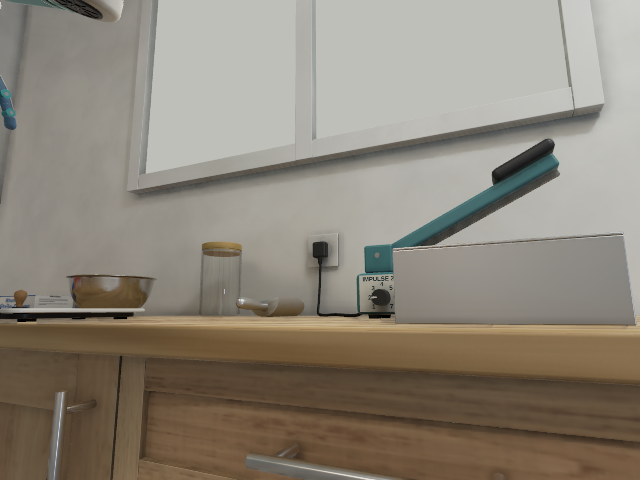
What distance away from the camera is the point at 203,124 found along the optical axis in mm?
1230

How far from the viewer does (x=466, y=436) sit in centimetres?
29.2

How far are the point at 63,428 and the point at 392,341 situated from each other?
0.36 meters

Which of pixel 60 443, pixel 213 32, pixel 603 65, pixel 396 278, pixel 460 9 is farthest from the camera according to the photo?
pixel 213 32

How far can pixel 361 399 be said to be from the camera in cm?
32.0

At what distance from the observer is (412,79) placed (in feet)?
3.15

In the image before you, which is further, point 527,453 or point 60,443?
point 60,443

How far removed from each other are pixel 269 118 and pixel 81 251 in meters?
0.84

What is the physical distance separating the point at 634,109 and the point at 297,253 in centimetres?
77.5

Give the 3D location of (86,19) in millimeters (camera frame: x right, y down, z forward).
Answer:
(-952, -899, 1609)

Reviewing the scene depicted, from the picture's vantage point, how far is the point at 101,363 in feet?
1.48

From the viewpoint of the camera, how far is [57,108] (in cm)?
159.5

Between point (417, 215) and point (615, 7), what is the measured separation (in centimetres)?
57.5

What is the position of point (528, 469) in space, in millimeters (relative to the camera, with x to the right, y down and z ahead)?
(144, 159, 272)

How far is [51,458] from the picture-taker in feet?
1.30

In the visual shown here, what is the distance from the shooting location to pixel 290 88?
1111mm

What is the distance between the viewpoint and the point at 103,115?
1462 millimetres

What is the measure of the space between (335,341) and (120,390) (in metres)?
0.28

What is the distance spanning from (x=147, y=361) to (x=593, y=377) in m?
0.40

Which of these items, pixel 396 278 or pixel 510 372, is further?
pixel 396 278

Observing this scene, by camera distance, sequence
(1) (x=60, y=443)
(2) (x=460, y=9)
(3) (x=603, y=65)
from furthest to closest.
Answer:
(2) (x=460, y=9) → (3) (x=603, y=65) → (1) (x=60, y=443)

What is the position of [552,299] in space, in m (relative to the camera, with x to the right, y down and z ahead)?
(0.185, 0.047, 0.314)
